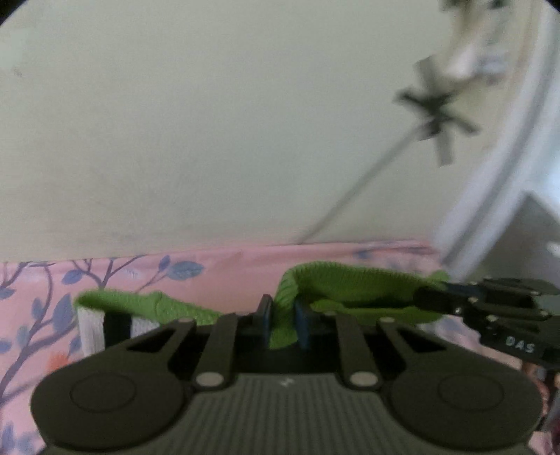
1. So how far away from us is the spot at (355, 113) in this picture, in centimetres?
25.0 centimetres
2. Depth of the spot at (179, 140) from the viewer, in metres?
0.204 metres
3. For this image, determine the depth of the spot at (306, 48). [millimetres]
186 millimetres
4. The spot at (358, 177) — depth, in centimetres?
31.5 centimetres
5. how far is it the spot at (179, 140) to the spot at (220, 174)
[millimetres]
55 millimetres
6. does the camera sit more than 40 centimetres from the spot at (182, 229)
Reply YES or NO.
NO
